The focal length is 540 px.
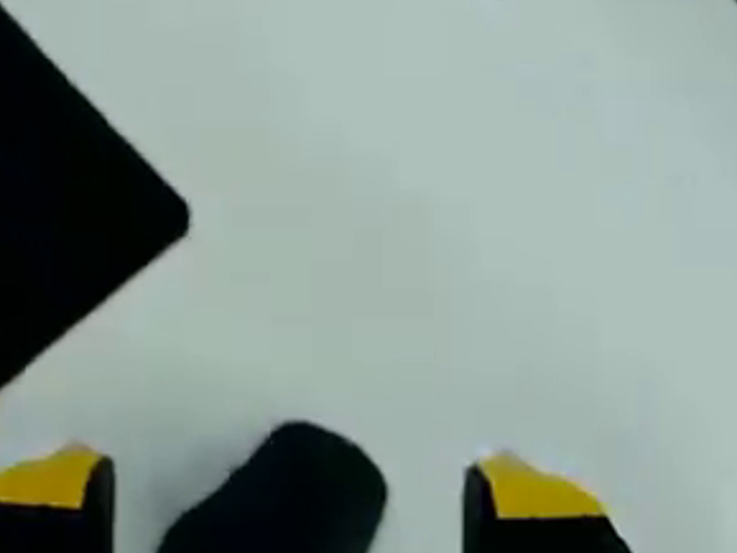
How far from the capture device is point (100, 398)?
7.24 inches

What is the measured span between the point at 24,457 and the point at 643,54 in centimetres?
52.3

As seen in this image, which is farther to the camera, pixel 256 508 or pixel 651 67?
pixel 651 67

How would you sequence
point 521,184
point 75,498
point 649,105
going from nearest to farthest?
1. point 75,498
2. point 521,184
3. point 649,105

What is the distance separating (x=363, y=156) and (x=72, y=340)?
0.160 metres

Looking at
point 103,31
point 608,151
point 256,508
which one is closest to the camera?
point 256,508

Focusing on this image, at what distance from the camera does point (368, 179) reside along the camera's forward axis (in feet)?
0.850

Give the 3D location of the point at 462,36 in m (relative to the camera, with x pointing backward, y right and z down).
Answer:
(-0.326, 0.065, -0.154)

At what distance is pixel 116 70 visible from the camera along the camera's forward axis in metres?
0.232

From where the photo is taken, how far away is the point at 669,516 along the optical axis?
0.841 ft

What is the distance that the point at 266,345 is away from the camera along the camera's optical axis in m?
0.215

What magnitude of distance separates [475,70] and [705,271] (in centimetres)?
21.6

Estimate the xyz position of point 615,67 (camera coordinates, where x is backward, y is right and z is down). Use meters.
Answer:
(-0.382, 0.205, -0.161)

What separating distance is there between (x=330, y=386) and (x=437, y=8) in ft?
0.841

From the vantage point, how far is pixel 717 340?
31.6cm

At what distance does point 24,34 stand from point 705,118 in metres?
0.532

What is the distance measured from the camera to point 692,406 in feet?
0.942

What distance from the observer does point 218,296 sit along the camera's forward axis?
21.4 cm

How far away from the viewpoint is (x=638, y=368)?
0.281 metres

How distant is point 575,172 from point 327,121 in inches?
6.27

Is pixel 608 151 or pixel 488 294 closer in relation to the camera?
pixel 488 294

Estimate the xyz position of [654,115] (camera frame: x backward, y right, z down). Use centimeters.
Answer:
(-37.8, 23.3, -12.0)

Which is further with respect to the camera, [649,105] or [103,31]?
[649,105]
